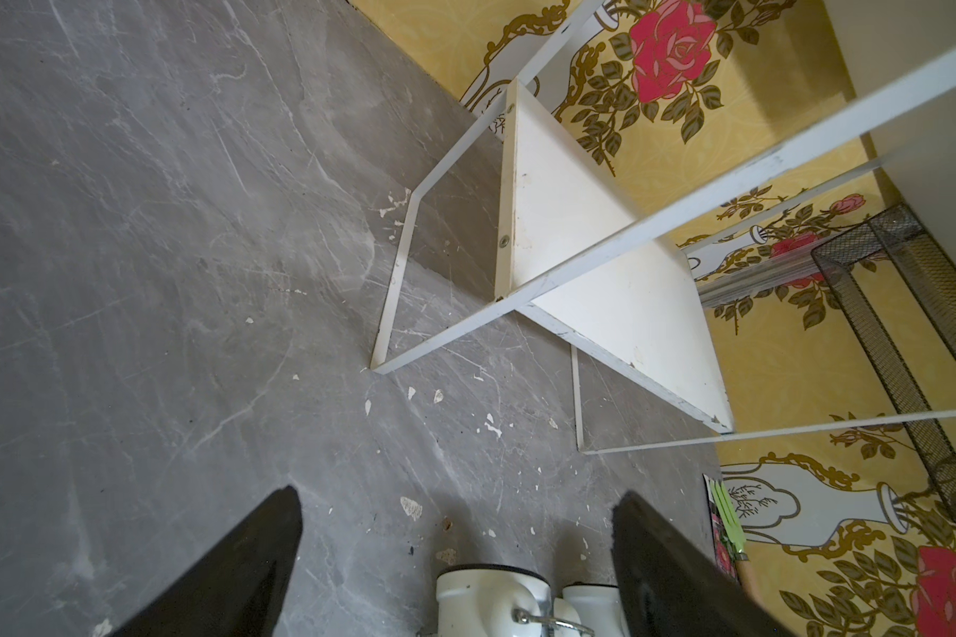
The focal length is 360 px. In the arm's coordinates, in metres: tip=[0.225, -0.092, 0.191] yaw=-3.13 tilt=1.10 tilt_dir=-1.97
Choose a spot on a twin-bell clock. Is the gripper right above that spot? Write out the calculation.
Twin-bell clock: pixel (487, 601)
Spot straight below the gripper: (269, 509)
Gap right in the picture ≈ 0.112 m
Gap up in the picture ≈ -0.045 m
Picture right, in the arm's axes = (cos(yaw), sin(yaw)) = (cos(-3.13), sin(-3.13)) = (-1.000, -0.012)
Picture up, in the arm's axes = (-sin(yaw), cos(yaw)) = (0.012, -1.000)
Move = gap right × picture right + gap up × picture up = 0.112 × (-1.000, -0.012) + (-0.045) × (0.012, -1.000) = (-0.113, 0.044) m
Target = tip + move = (0.225, -0.092) + (-0.113, 0.044) = (0.112, -0.048) m
Length of the move = √((-0.113)² + 0.044²) = 0.121 m
Lined up (within 0.02 m)? 0.121 ≥ 0.02, so no
